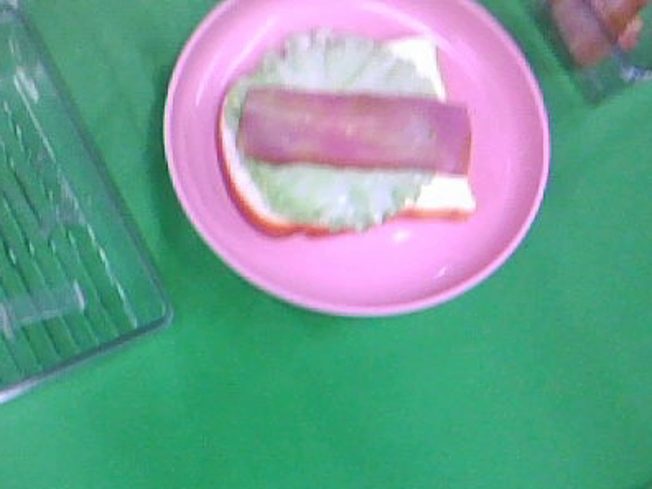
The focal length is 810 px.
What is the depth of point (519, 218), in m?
0.445
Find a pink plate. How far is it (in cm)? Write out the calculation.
Pixel: (407, 264)
Edges: (168, 158), (547, 158)
Size in the image = 547 − 168 = 379 px
True size ≈ 20.7 cm
Distance = focal length × true size / size in the image = 810 × 20.7 / 379 = 44.2 cm
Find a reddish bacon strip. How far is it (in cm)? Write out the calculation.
Pixel: (341, 130)
Edges: (240, 123), (470, 137)
Size in the image = √((470 − 240)² + (137 − 123)²) = 230 px
True size ≈ 12.6 cm
Distance = focal length × true size / size in the image = 810 × 12.6 / 230 = 44.4 cm
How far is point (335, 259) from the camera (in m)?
0.453
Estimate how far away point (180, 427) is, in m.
0.434
